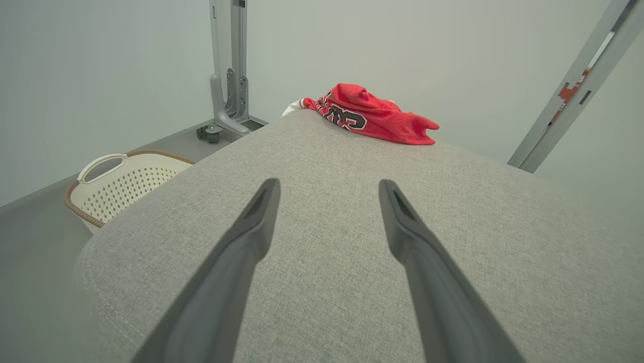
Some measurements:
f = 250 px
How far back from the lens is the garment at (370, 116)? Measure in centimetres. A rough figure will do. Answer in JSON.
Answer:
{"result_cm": 39}
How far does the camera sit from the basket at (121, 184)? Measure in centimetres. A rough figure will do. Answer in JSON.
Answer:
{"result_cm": 60}
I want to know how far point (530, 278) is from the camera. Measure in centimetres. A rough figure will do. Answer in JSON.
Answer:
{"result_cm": 22}
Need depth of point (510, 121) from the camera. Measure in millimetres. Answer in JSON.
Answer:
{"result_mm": 648}
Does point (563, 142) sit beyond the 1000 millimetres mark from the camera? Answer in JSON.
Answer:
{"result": false}
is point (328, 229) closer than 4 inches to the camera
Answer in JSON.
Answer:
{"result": false}
